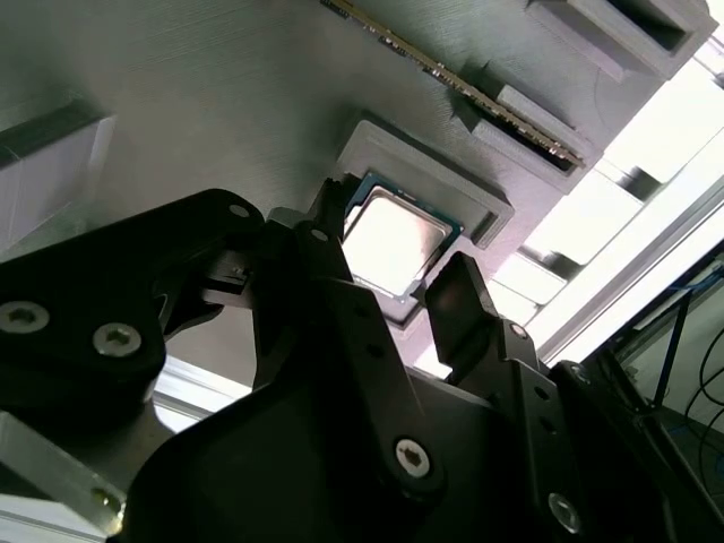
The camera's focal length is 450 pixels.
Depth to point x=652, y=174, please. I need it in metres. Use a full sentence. Measured from the camera, point x=652, y=174 is 0.157 m away.
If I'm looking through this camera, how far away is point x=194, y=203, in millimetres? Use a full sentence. Along the camera's viewing axis, point x=194, y=203 is 108 mm out.
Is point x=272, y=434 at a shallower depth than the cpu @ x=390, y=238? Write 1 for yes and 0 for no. 1
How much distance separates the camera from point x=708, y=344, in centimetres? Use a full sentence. From the viewpoint of this photo, point x=708, y=344 is 113.0 cm away.
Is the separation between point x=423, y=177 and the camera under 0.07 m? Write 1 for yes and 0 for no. 0
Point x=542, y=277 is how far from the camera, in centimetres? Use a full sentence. Point x=542, y=277 appears at a camera distance of 18.1 cm.
